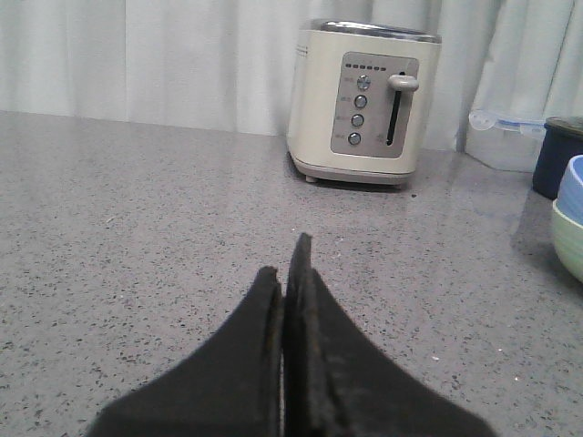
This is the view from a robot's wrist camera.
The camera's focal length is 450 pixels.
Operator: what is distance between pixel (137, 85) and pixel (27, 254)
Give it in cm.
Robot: 47.6
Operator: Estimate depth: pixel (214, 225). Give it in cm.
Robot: 39.6
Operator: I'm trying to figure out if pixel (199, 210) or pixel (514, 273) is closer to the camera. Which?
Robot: pixel (514, 273)
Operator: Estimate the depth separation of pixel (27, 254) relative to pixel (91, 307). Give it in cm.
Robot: 5.0
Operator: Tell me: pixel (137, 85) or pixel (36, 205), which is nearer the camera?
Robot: pixel (36, 205)
